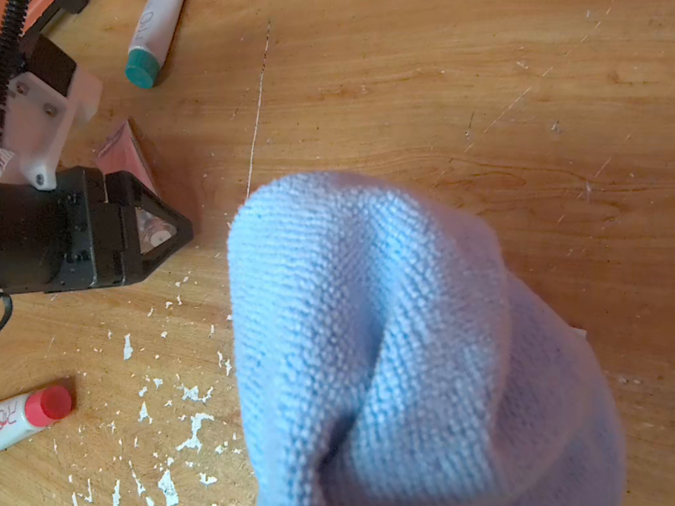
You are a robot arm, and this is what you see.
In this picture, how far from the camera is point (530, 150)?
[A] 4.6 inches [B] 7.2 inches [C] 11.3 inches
[C]
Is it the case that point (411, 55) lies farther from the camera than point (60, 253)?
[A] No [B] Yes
[B]
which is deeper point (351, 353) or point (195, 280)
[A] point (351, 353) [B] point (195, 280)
[B]
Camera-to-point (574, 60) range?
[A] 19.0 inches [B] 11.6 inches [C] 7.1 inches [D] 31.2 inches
[B]
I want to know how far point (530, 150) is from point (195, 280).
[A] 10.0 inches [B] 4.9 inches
[A]
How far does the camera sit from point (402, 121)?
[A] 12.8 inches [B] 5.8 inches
[A]
